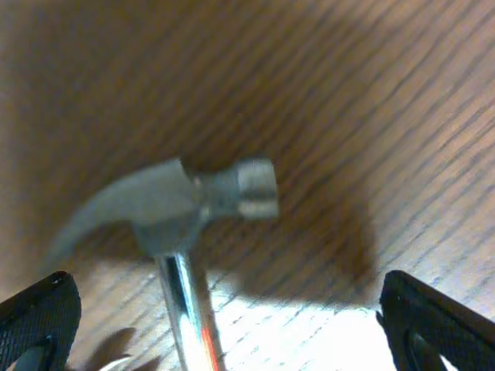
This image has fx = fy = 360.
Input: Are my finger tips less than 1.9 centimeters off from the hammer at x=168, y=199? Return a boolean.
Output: false
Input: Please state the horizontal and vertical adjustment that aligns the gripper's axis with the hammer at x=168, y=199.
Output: 1.5 centimeters to the left / 2.2 centimeters up
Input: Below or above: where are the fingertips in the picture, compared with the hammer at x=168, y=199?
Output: below
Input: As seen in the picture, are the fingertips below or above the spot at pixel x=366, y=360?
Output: above
